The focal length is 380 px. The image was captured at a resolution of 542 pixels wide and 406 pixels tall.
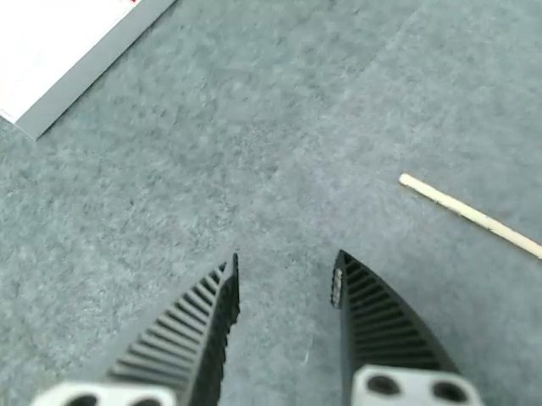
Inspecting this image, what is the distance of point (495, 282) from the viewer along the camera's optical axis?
20.1 cm

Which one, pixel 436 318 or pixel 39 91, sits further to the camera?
pixel 39 91

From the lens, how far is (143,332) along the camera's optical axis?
0.093m

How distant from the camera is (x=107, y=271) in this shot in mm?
212

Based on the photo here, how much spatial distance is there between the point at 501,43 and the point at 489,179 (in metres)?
0.108

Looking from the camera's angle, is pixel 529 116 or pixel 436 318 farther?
pixel 529 116

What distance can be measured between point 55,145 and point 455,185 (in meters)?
0.245

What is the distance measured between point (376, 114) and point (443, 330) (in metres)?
0.131

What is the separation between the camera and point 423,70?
253 mm

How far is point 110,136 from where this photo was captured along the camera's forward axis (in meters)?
0.244

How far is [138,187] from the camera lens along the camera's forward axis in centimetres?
23.0

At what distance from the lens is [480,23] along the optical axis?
268 mm

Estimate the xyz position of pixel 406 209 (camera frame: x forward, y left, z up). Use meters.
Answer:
(0.218, -0.078, -0.003)

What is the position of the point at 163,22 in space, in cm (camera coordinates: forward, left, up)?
(27.7, 7.7, 13.1)

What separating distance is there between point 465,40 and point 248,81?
0.496 feet

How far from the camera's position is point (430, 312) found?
0.646 ft

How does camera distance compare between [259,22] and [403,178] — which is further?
[259,22]

